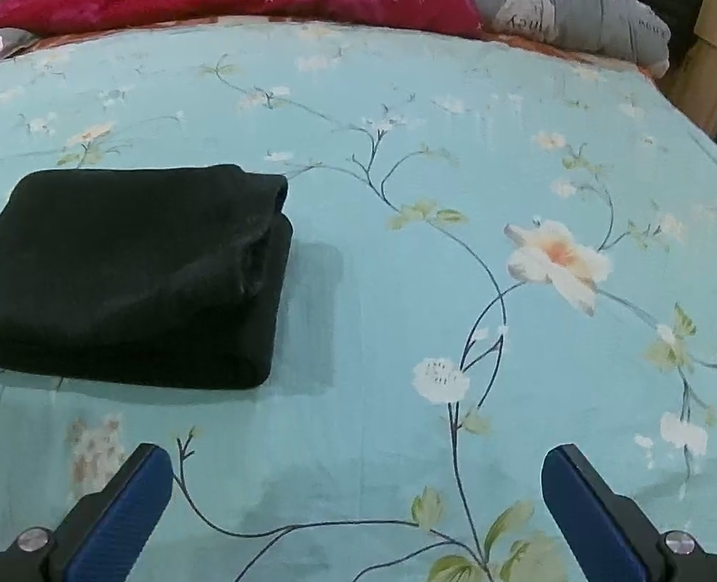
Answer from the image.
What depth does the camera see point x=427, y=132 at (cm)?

Around 49.1cm.

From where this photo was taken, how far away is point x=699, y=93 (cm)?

Around 160.3cm.

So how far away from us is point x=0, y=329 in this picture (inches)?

Around 8.1in.

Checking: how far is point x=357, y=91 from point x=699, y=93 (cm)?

Around 218.6cm.

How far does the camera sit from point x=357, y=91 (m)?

Around 0.561m.

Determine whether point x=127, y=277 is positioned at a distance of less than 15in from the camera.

Yes.

